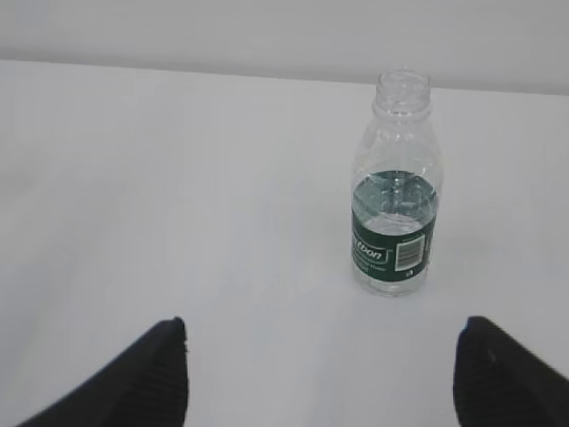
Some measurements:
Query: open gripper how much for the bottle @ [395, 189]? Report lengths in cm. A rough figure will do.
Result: My estimate is 6 cm.
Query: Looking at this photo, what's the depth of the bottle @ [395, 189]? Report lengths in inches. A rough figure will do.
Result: Somewhere near 12 in.
